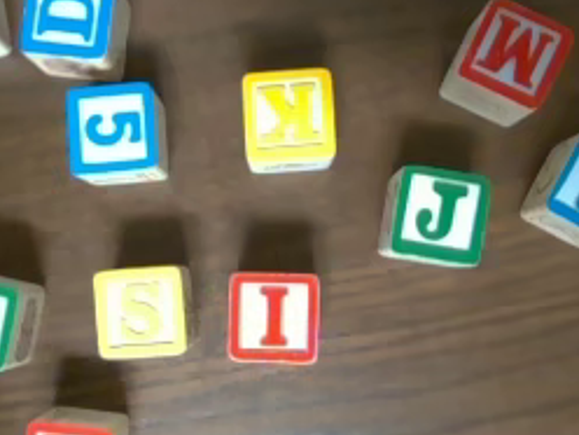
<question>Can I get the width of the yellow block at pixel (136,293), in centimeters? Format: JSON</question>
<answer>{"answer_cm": 3.0}</answer>
